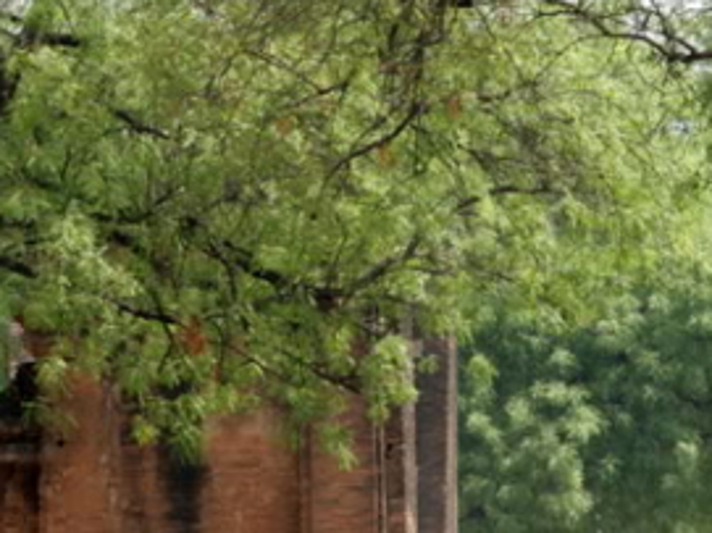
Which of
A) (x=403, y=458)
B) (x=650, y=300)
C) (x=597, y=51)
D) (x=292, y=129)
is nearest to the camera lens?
(x=292, y=129)

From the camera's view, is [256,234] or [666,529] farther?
[666,529]

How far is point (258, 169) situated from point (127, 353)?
14.4 ft

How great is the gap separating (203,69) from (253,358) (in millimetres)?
4709

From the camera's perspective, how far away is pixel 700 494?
43972mm

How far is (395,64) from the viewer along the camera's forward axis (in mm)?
14329

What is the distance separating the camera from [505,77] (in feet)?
54.8

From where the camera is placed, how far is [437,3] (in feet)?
46.4

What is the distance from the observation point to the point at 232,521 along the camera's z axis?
25.6m

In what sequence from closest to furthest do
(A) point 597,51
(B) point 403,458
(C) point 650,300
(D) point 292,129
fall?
(D) point 292,129 < (A) point 597,51 < (B) point 403,458 < (C) point 650,300

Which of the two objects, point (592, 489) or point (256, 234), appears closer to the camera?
point (256, 234)

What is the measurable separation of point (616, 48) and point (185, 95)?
342 centimetres

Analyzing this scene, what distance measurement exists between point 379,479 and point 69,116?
942cm

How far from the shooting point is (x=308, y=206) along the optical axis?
16720 mm

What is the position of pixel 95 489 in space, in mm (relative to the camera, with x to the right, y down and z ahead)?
(-2927, 2515, 25818)

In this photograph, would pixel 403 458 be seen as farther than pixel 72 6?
Yes

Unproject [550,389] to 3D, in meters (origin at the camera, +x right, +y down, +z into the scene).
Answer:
(3.70, 2.35, 43.45)

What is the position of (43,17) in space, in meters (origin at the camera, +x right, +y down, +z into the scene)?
(-2.29, -1.83, 17.00)

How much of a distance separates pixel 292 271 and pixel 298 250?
409mm

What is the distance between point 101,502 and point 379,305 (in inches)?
281

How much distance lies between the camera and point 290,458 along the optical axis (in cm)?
2552

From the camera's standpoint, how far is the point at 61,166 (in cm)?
1703

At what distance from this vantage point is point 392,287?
19336 millimetres
